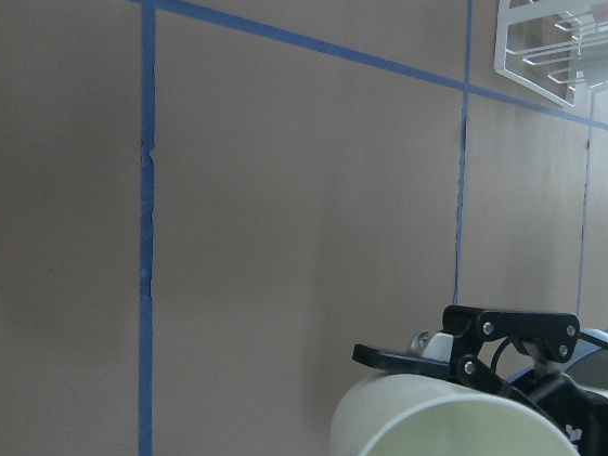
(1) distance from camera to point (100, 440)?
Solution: 34.0 centimeters
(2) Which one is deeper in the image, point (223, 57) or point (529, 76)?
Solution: Point (529, 76)
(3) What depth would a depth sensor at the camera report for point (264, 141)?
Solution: 40.9 centimeters
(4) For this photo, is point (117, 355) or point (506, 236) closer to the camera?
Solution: Point (117, 355)
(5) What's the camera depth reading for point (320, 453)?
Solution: 47.9 centimeters
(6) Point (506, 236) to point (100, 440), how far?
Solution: 56.1 centimeters
